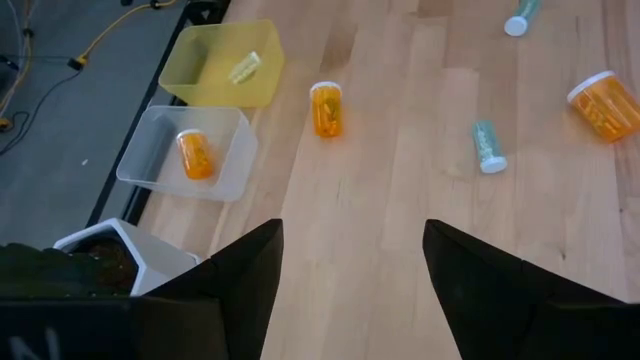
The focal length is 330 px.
forward reach from fingertips to the orange pill bottle at (325, 93) - 37.5 cm
fingertip-to-small teal cylindrical bottle at (492, 158) distance - 32.1 cm
tool-frame up/down offset to the orange pill bottle at (325, 93) - up 1.9 cm
